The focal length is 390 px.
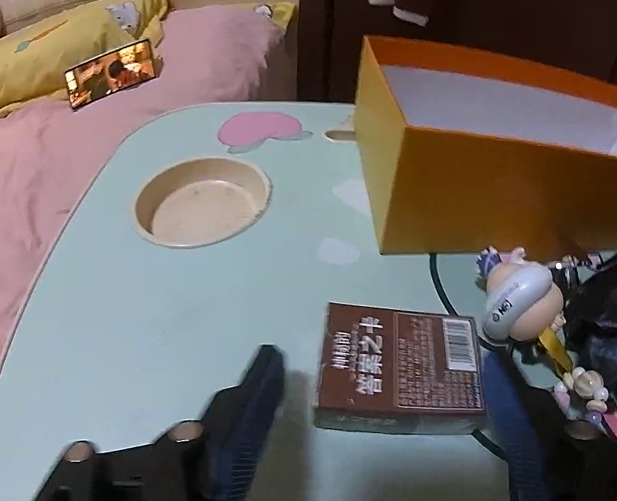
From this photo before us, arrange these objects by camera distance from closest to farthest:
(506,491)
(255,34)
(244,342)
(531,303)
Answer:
(506,491), (531,303), (244,342), (255,34)

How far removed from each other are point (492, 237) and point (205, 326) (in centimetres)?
13.7

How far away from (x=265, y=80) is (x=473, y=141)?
1.850ft

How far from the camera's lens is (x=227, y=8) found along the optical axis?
66.8 cm

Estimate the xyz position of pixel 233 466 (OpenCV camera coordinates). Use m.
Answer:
(-0.017, 0.043, 0.070)

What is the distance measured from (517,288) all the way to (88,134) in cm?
53.4

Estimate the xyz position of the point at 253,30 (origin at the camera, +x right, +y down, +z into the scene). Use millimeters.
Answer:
(-119, -408, 642)

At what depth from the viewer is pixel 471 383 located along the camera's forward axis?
0.107 meters

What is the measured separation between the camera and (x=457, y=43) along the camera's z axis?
2.326 feet

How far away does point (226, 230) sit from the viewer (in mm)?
195

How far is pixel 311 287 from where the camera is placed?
0.546ft

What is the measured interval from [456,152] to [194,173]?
16.2 centimetres

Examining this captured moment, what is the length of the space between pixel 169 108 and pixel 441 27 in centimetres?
58.0

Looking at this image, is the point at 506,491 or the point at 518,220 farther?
the point at 518,220

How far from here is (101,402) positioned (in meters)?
0.127

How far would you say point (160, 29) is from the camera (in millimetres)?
626

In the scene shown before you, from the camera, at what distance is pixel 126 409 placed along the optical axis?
12.6 centimetres

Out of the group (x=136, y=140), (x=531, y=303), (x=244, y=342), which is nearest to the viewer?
(x=531, y=303)

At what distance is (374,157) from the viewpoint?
0.622 ft

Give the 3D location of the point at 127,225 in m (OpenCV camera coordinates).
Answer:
(-0.099, -0.013, 0.194)

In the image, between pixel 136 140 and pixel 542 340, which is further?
pixel 136 140

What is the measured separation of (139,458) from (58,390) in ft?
0.301
